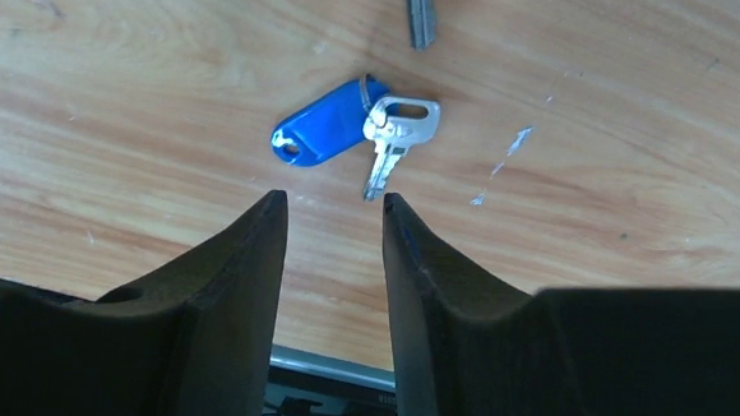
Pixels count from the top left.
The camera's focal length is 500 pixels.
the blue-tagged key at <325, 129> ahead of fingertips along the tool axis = 3.2 centimeters
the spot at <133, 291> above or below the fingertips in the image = below
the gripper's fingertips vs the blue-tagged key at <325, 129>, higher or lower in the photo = lower
